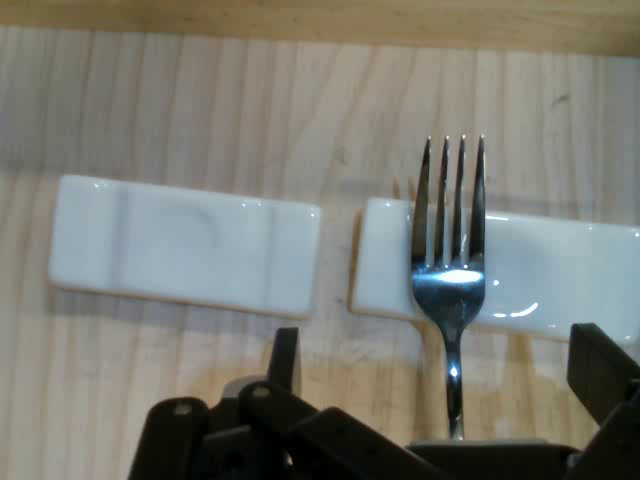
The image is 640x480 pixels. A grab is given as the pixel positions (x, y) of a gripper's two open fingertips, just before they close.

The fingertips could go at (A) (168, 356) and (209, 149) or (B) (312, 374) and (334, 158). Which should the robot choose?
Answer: A

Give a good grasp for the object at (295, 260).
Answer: [[178, 332], [205, 171]]

